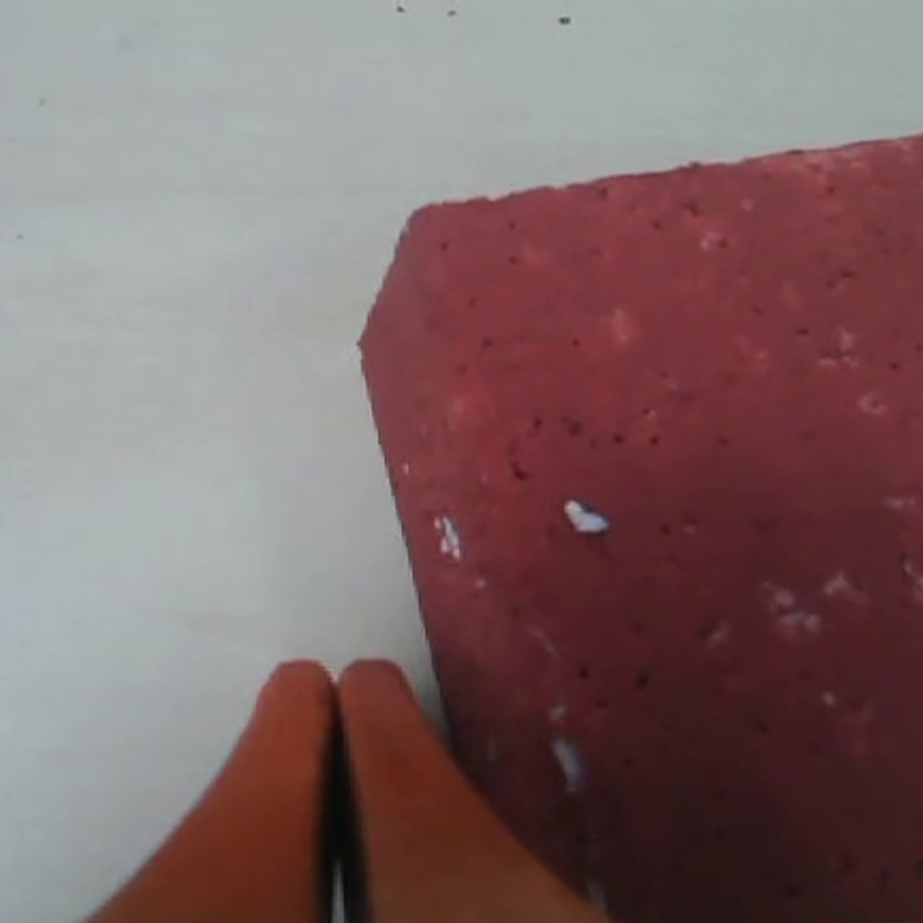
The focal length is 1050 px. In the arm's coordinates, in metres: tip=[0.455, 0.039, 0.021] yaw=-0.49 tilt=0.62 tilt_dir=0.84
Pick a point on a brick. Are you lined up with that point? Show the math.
Brick: at (712, 599)
Spot straight below the gripper: (295, 741)
Error right in the image ~ 0.036 m
Error up in the image ~ 0.016 m
Image right, in the arm's axes = (cos(yaw), sin(yaw)) = (cos(-0.49), sin(-0.49)) = (0.882, -0.471)
Image up, in the arm's axes = (-sin(yaw), cos(yaw)) = (0.471, 0.882)
Move = error right * image right + error up * image up = 0.036 * (0.882, -0.471) + 0.016 * (0.471, 0.882) = (0.039, -0.003) m
Goal = tip + move = (0.455, 0.039) + (0.039, -0.003) = (0.494, 0.036) m
Length of the move = sqrt(0.039**2 + (-0.003)**2) = 0.039 m
Lined up (within 0.02 m)? 0.039 >= 0.02, so no
